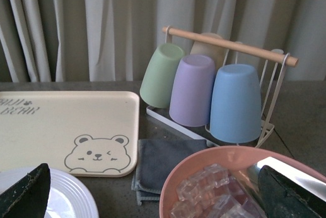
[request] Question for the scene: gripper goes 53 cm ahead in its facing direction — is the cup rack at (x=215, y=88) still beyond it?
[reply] no
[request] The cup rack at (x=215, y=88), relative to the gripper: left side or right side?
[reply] Pretty sure it's right.
